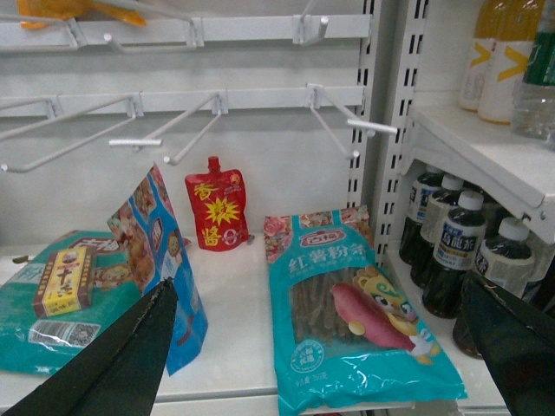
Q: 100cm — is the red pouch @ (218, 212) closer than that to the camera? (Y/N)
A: Y.
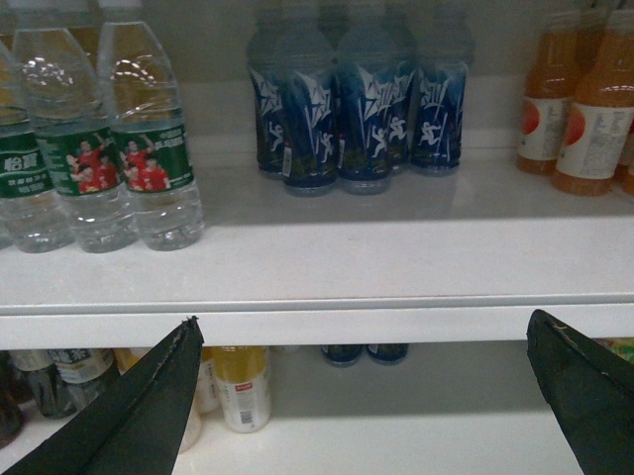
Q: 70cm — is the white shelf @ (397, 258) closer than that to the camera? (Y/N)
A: Y.
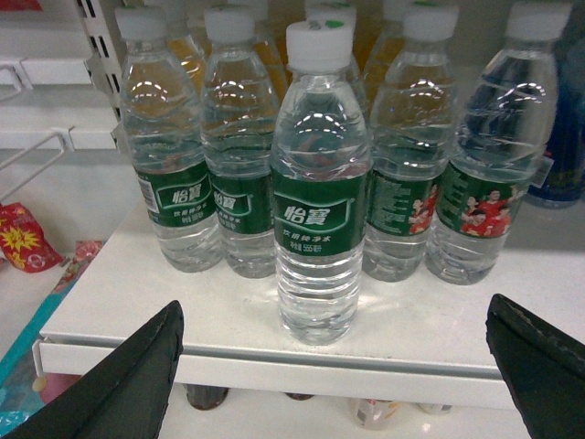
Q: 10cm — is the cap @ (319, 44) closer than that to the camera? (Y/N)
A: N.
